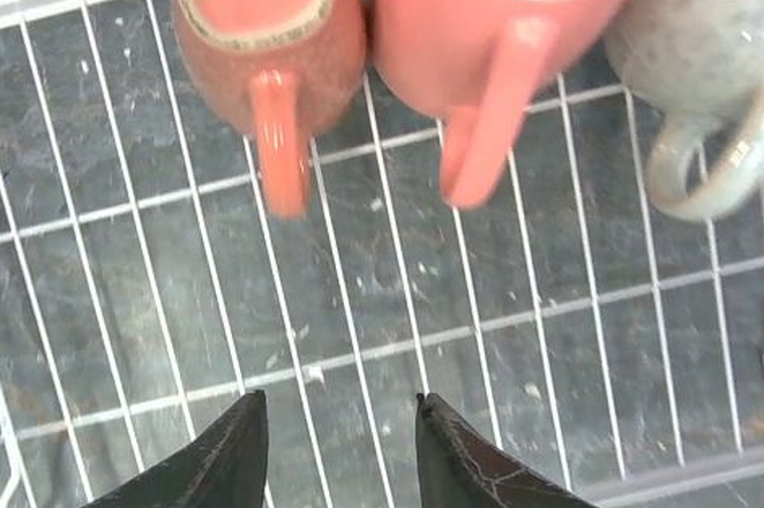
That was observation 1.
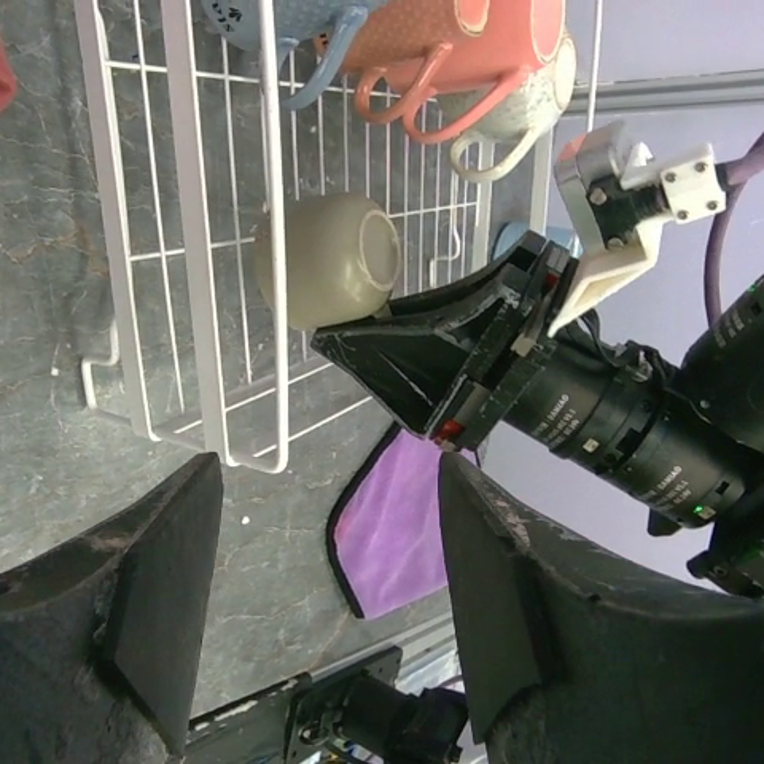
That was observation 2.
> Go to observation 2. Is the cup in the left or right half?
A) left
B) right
B
